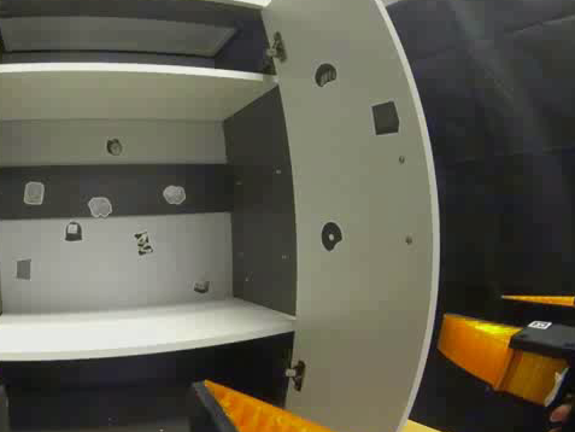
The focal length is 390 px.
Distance from camera to the surface at (199, 31): does it exceed 20 inches? -> yep
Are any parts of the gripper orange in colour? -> Yes, they are.
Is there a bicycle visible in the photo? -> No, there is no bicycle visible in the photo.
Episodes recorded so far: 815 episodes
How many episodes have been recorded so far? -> A total of 815 episodes have been recorded so far.
Quick one: depth of the surface at (369, 398)? Give it in inches. Reply in plain English. -> 17.6 inches from the camera.
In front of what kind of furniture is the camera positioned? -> An open cabinet with shelves
